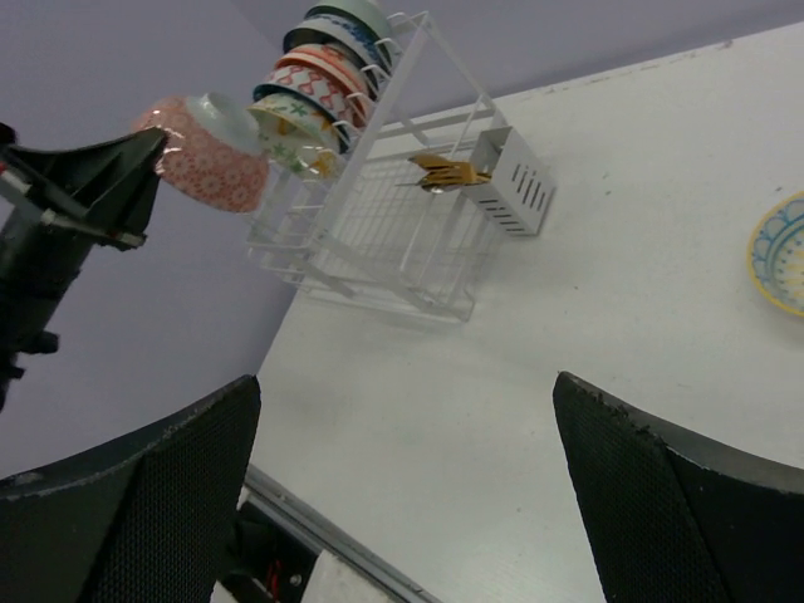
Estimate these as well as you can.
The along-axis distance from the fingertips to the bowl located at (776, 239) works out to 23.3 cm.
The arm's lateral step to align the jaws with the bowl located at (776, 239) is 31.4 cm right.
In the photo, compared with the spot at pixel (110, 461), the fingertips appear higher.
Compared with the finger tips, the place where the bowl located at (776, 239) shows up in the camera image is higher.
